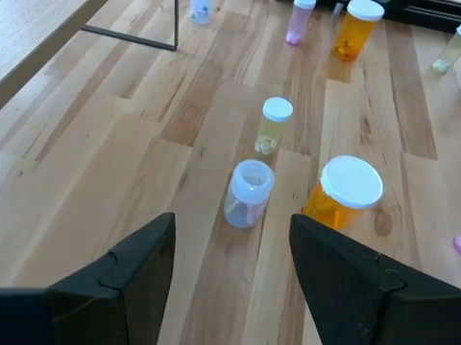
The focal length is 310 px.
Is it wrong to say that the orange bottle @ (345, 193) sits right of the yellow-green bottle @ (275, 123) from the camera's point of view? no
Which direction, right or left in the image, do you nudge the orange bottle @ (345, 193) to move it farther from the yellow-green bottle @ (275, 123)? right
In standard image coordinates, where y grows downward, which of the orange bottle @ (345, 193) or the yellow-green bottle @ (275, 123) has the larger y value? the orange bottle
